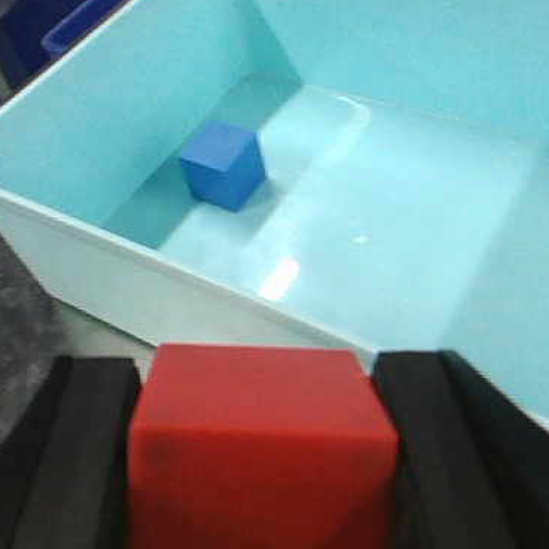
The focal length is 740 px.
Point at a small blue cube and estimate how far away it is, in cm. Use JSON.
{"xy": [222, 164], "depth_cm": 40.5}
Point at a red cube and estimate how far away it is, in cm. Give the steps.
Location: (262, 466)
Edge pixels: (127, 463), (396, 467)
Apparent span = √((396 - 127)² + (467 - 463)²) = 269 px
Actual span ≈ 3.2 cm
Depth = focal length · actual span / apparent span = 740 · 3.2 / 269 = 8.8 cm
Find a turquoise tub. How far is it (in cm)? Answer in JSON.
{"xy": [447, 36], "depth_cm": 41.5}
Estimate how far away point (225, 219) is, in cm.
42.4
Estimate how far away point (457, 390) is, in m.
0.098
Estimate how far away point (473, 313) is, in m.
0.351
